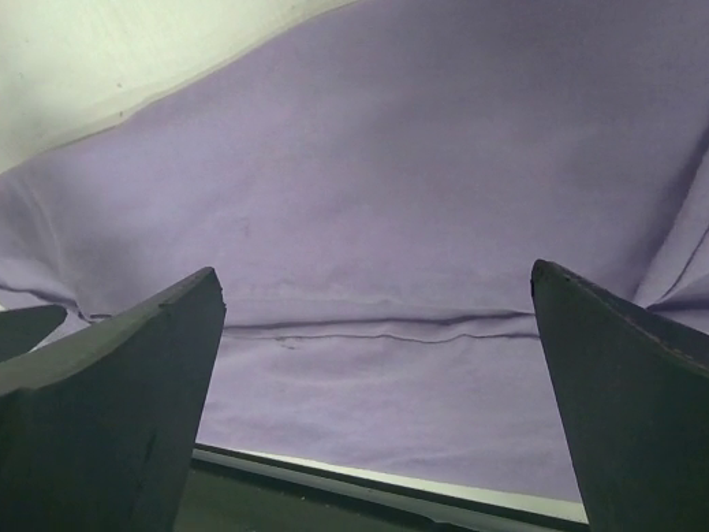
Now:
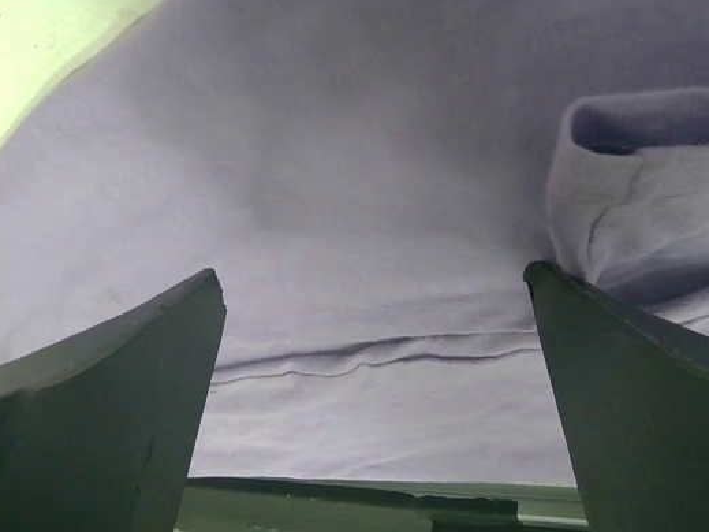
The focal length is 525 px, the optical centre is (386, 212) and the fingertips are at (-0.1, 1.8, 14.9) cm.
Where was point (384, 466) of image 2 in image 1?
[430, 462]
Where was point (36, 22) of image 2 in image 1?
out of view
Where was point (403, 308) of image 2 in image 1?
[522, 280]
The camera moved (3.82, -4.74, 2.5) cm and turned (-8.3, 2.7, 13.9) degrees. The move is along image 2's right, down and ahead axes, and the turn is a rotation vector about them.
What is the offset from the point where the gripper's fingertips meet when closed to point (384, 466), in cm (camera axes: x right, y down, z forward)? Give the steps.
In image 1: (430, 462)
Lens distortion: small
Corrected for the turn = (430, 462) rotated by (8.3, -2.7, -13.9) degrees = (450, 360)
Disparity in y = 360 - 466 = -106 px
Pixels from centre = 360 - 212 = 148 px
Depth = (focal length * move down - pixels from centre * move ahead) / disparity = (525 * (-4.74) - 148 * 2.5) / (-106) = (-2488.5 - 370) / (-106) = -2858.5 / (-106) = 27.0 cm
Right of the camera = (x - centre x) * depth / focal length = (384 - 386) * 27.0 / 525 = -0.1 cm
Down from the camera = (y - centre y) * depth / focal length = (466 - 212) * 27.0 / 525 = 13.1 cm
Offset = (right, down, depth) - fingertips = (-0.1, 13.1, 27.0) - (-0.1, 1.8, 14.9) = (0.0, 11.3, 12.1) cm
If I closed now, would that point be between the fingertips? no
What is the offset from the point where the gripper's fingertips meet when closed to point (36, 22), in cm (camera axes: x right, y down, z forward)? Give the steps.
In image 1: out of view, so can't triangulate
Estimated depth: about 14.0 cm
Right of the camera: about -9.5 cm
Down from the camera: about -5.2 cm
Offset = (right, down, depth) - fingertips = (-9.5, -5.2, 14.0) - (-0.1, 1.8, 14.9) = (-9.4, -7.0, -0.9) cm
If I closed now, would that point be between the fingertips? no
